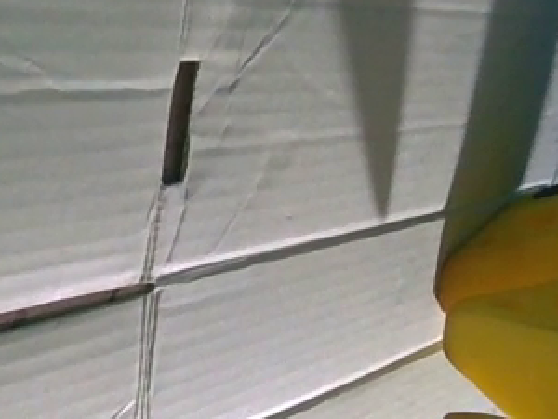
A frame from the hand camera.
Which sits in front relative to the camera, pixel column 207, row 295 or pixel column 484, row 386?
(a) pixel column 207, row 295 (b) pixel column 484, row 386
a
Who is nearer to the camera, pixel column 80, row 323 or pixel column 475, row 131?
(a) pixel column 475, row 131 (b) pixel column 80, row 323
b
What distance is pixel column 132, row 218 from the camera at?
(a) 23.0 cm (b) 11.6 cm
b
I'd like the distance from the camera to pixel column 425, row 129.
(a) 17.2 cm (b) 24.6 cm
a
